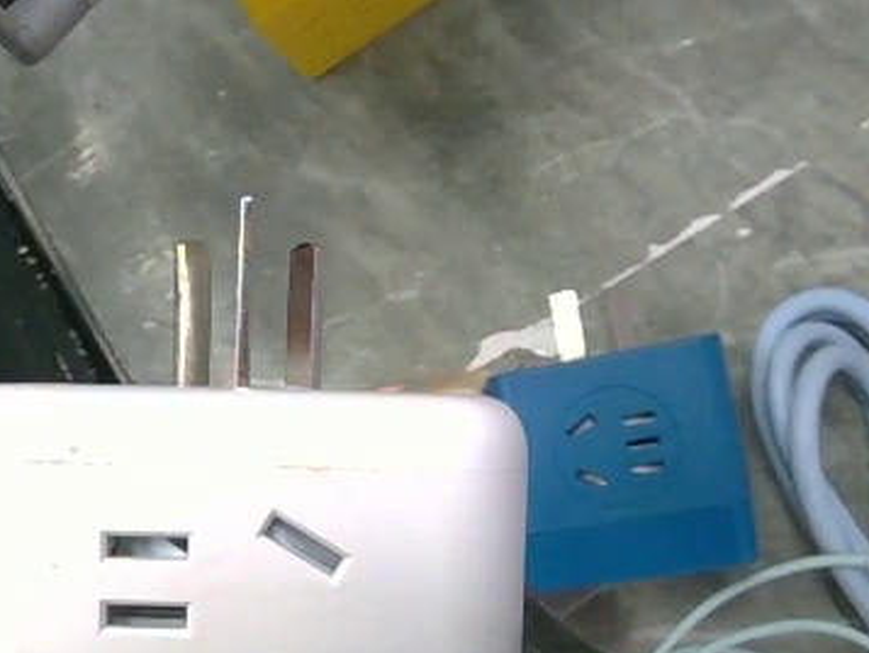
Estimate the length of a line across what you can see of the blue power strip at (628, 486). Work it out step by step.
Actual size ~ 5.8 cm
Edges: (604, 356), (646, 579)
Size in pixels = sqrt((646 - 604)**2 + (579 - 356)**2) = 227 px
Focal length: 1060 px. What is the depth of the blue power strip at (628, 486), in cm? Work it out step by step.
Distance from the camera = focal length * actual size / size in pixels = 1060 * 5.8 / 227 = 27.1 cm
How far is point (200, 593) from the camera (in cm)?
9.6
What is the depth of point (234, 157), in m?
0.359
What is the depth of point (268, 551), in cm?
9.6
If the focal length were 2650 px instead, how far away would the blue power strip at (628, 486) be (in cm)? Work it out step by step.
Distance from the camera = focal length * actual size / size in pixels = 2650 * 5.8 / 227 = 67.7 cm
